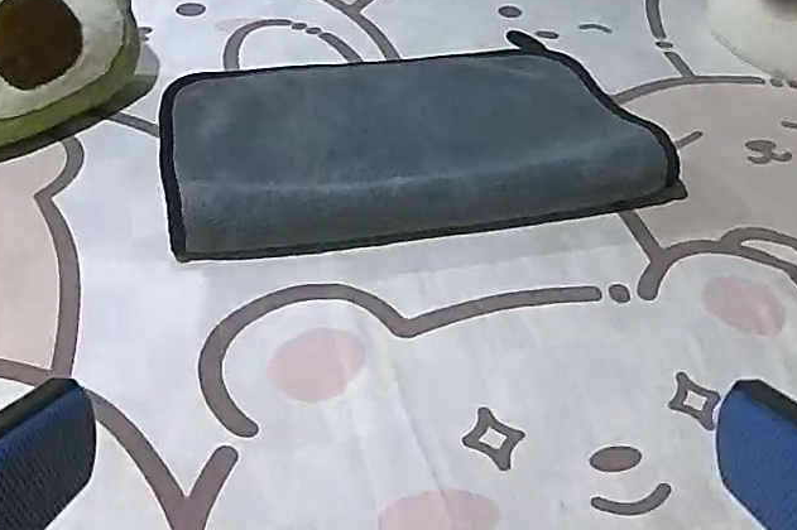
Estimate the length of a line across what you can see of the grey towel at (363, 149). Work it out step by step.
Physical size ≈ 30.5 cm
Endpoints: (160, 175), (635, 116)
Apparent size = √((635 - 160)² + (175 - 116)²) = 479 px
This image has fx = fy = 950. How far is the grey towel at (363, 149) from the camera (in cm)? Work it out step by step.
Distance = focal length × physical size / apparent size = 950 × 30.5 / 479 = 60.5 cm
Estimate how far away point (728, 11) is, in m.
0.72
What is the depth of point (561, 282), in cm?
50.2
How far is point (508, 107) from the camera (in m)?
0.63
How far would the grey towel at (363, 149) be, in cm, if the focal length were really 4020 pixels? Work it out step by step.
Distance = focal length × physical size / apparent size = 4020 × 30.5 / 479 = 256.0 cm
